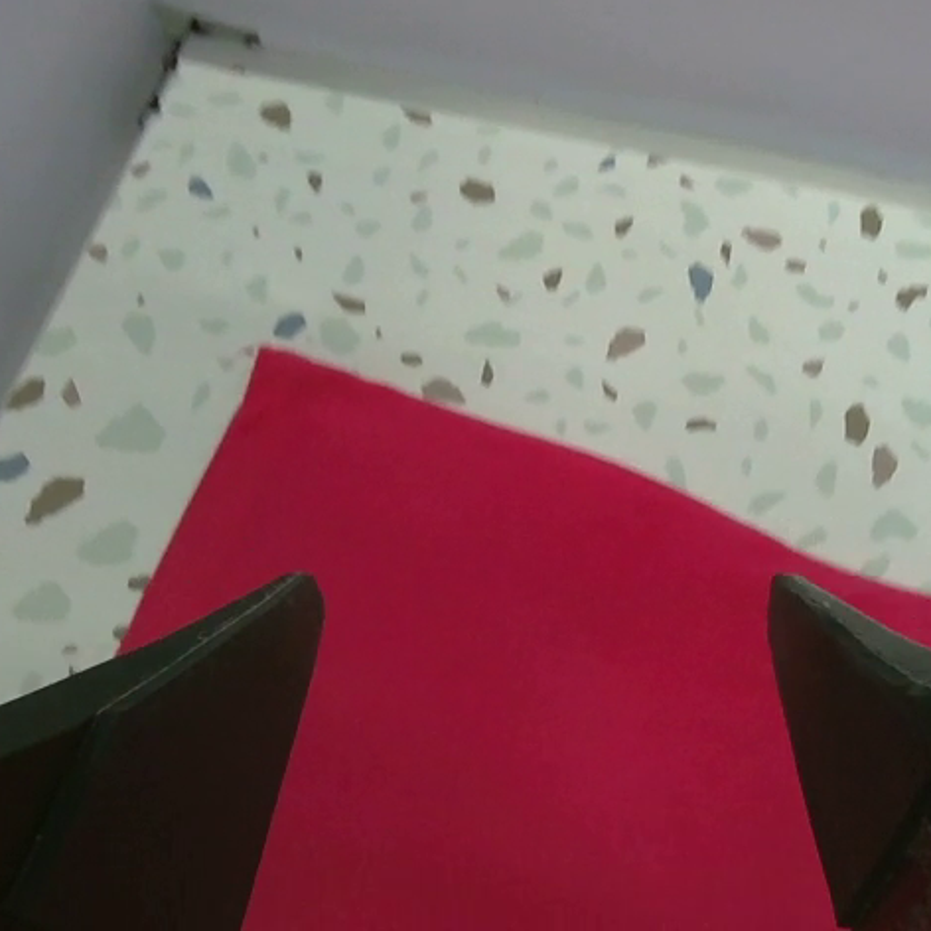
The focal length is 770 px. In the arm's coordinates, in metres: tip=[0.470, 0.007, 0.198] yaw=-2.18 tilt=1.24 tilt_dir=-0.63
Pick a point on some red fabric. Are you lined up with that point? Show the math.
Red fabric: at (541, 738)
Going straight down, the gripper lands at: (536, 694)
Offset right in the image ≈ 0.002 m
Offset up in the image ≈ -0.017 m
Image right, in the arm's axes = (cos(yaw), sin(yaw)) = (cos(-2.18), sin(-2.18)) = (-0.572, -0.820)
Image up, in the arm's axes = (-sin(yaw), cos(yaw)) = (0.820, -0.572)
Move = offset right × image right + offset up × image up = 0.002 × (-0.572, -0.820) + (-0.017) × (0.820, -0.572) = (-0.015, 0.008) m
New position = tip + move = (0.470, 0.007) + (-0.015, 0.008) = (0.455, 0.015) m
Distance to move = √((-0.015)² + 0.008²) = 0.017 m
Lined up (within 0.02 m)? 0.017 < 0.02, so yes
